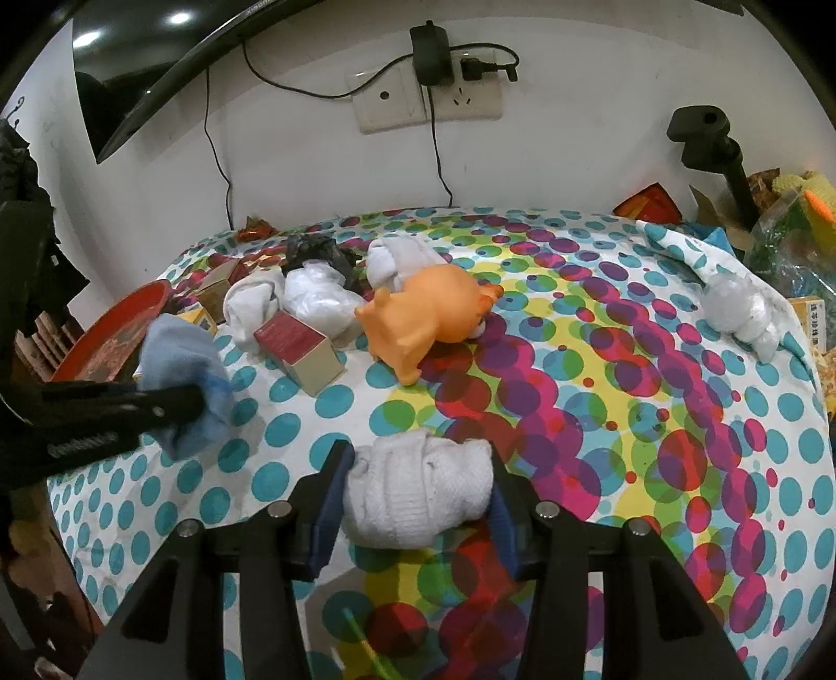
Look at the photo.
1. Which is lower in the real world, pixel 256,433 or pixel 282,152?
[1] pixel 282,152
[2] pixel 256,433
2
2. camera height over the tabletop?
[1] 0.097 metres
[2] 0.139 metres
2
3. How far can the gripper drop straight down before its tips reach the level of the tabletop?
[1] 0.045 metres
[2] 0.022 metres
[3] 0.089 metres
2
